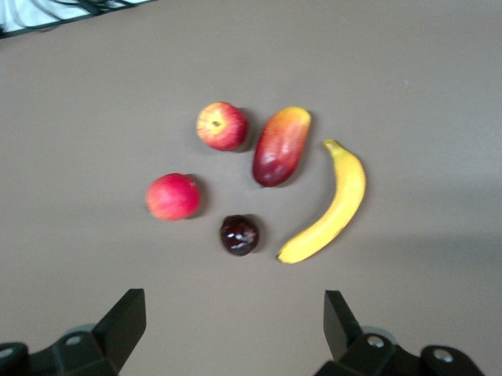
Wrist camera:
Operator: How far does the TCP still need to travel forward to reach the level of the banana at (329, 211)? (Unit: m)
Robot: 0.255
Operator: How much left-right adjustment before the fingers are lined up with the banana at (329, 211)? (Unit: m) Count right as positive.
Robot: 0.114
